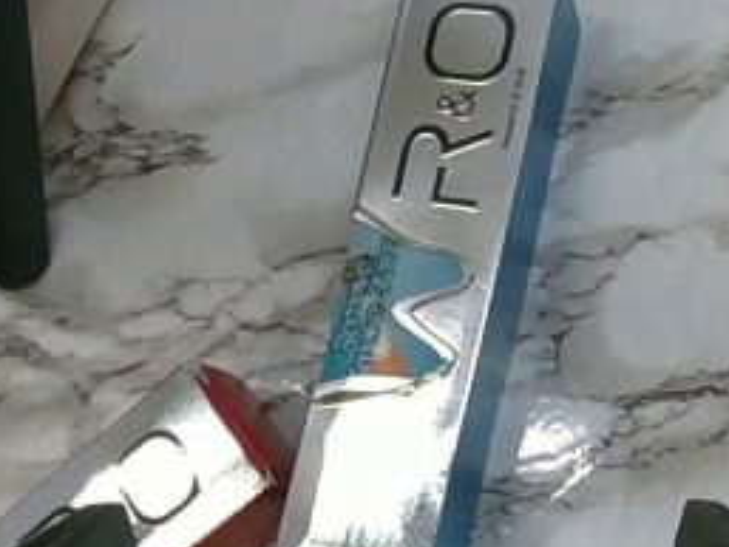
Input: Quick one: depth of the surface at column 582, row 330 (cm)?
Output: Roughly 33.5 centimetres
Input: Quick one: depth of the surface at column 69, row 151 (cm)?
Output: Roughly 41.2 centimetres
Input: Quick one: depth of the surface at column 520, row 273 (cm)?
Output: Roughly 33.1 centimetres
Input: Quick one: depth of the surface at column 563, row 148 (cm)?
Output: Roughly 35.1 centimetres
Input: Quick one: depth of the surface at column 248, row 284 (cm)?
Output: Roughly 37.6 centimetres
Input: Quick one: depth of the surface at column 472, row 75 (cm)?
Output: Roughly 32.3 centimetres
